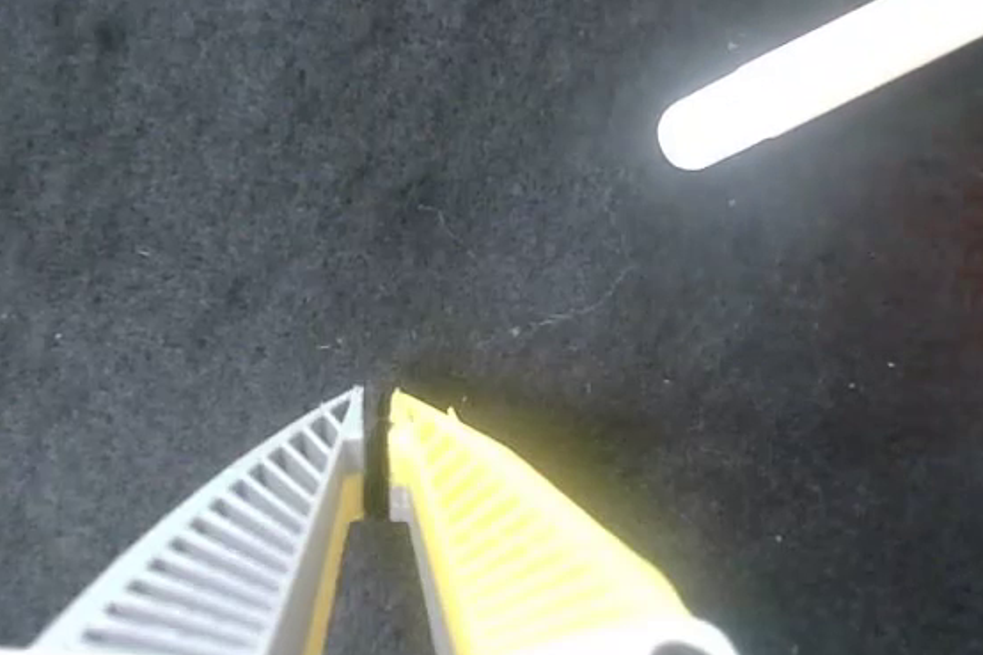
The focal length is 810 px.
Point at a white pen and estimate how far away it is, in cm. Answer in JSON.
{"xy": [852, 55], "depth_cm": 13.9}
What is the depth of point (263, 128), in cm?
15.1
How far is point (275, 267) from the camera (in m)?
0.151
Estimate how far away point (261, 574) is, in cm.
9.0
